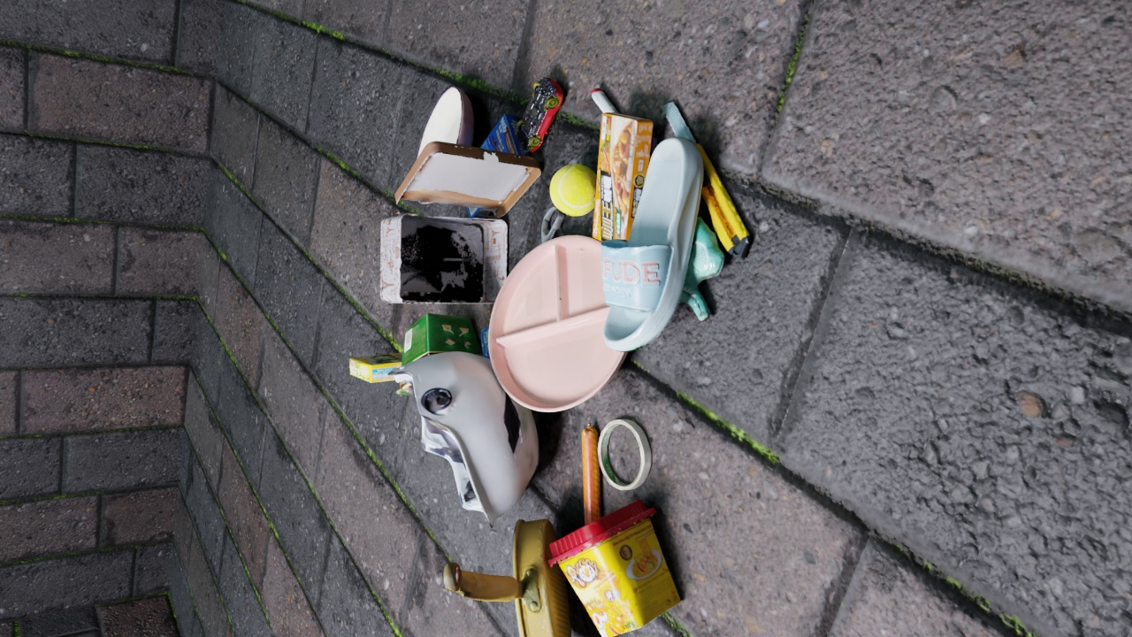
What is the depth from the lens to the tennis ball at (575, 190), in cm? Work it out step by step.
Edges: (572, 164), (572, 217)
Real size across the line of sight ≈ 6.7 cm
Size in the image = 217 − 164 = 53 px
Focal length ≈ 810 px
Depth = focal length × real size ÷ size in the image = 810 × 6.7 ÷ 53 = 102.4 cm
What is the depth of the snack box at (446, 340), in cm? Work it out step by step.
Edges: (402, 343), (480, 334)
Real size across the line of sight ≈ 12.2 cm
Size in the image = √((480 − 402)² + (343 − 334)²) = 79 px
Depth = focal length × real size ÷ size in the image = 810 × 12.2 ÷ 79 = 125.1 cm
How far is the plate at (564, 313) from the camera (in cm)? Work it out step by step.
Edges: (557, 237), (557, 412)
Real size across the line of sight ≈ 22.2 cm
Size in the image = 412 − 237 = 175 px
Depth = focal length × real size ÷ size in the image = 810 × 22.2 ÷ 175 = 102.8 cm
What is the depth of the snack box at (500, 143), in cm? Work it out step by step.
Edges: (518, 120), (468, 216)
Real size across the line of sight ≈ 16.4 cm
Size in the image = √((518 − 468)² + (216 − 120)²) = 108 px
Depth = focal length × real size ÷ size in the image = 810 × 16.4 ÷ 108 = 123.0 cm
